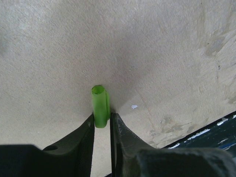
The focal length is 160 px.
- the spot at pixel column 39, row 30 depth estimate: 0.092 metres
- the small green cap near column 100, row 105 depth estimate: 0.129 metres
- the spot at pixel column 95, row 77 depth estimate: 0.120 metres
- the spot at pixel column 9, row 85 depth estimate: 0.113 metres
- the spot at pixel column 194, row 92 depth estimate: 0.151 metres
